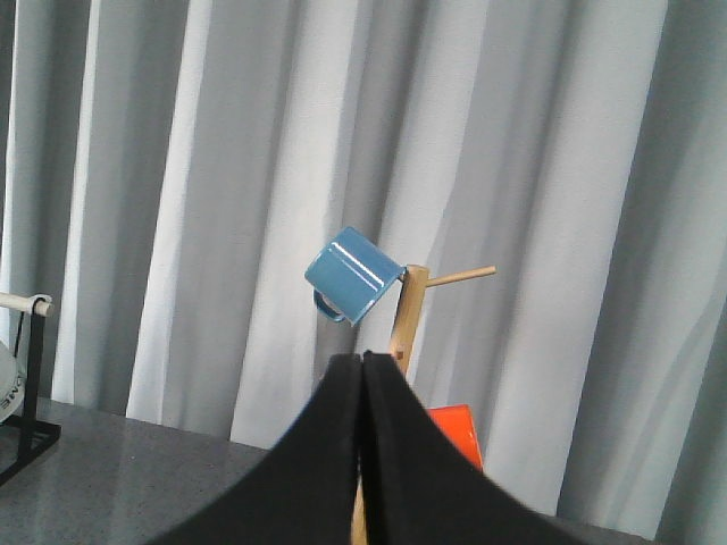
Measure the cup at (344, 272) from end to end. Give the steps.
Actual size: about 6.8 cm
Edges: (321, 251), (376, 302)
Size in the image = sqrt((376 - 321)^2 + (302 - 251)^2) = 75 px
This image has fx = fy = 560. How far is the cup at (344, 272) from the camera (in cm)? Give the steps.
Distance from the camera = focal length * actual size / size in the image = 560 * 6.8 / 75 = 50.8 cm
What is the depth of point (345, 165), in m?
0.634
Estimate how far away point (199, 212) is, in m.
0.655
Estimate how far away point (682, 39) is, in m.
0.592
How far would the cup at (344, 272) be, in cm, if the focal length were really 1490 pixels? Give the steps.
Distance from the camera = focal length * actual size / size in the image = 1490 * 6.8 / 75 = 135.1 cm
